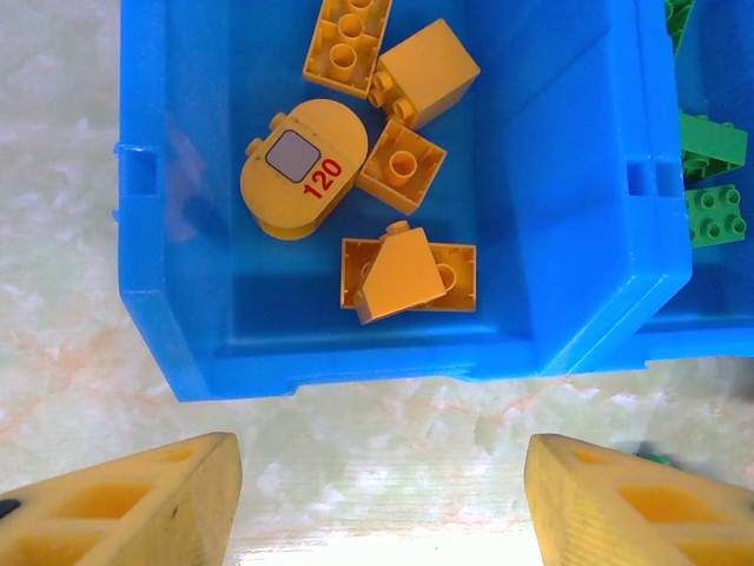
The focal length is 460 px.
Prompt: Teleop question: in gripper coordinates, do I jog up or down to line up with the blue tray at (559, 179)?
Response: up

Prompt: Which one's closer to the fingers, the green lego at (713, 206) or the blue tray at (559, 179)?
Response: blue tray

